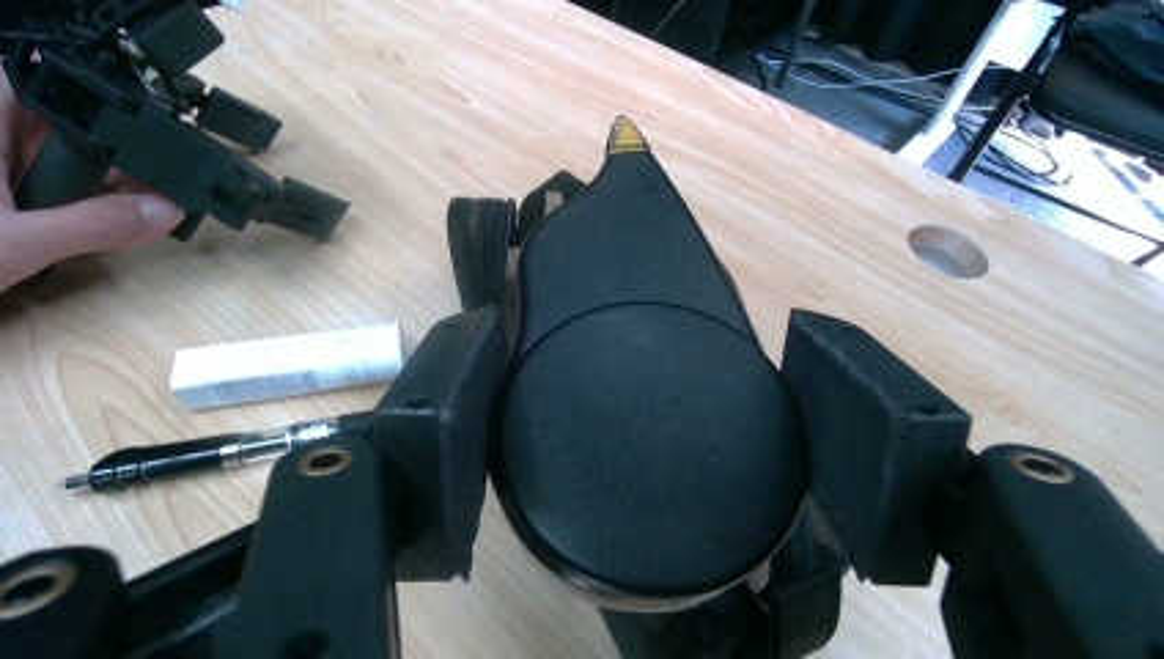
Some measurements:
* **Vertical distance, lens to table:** 224 millimetres
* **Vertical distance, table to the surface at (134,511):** 0 millimetres
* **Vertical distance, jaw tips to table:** 137 millimetres
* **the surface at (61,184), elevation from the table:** 50 millimetres
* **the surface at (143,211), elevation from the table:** 43 millimetres
